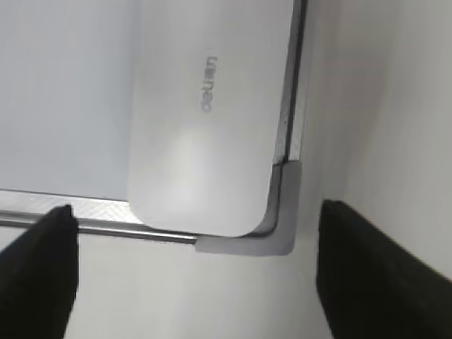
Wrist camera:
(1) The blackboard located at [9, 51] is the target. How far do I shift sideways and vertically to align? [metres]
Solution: Left 0.09 m, up 0.02 m.
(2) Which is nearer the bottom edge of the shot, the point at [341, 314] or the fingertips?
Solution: The point at [341, 314].
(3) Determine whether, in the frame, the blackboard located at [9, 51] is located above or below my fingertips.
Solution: Above.
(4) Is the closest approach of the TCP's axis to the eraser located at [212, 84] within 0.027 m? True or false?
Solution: True.
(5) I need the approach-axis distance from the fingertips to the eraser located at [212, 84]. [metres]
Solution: 0.10 m.
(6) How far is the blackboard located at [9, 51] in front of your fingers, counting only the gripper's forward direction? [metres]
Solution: 0.13 m.
